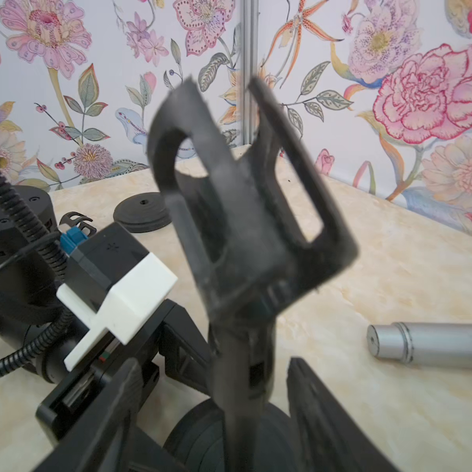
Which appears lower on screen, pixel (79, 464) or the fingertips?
pixel (79, 464)
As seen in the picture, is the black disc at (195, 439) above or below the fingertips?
below
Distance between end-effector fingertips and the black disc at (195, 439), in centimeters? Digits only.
11.3
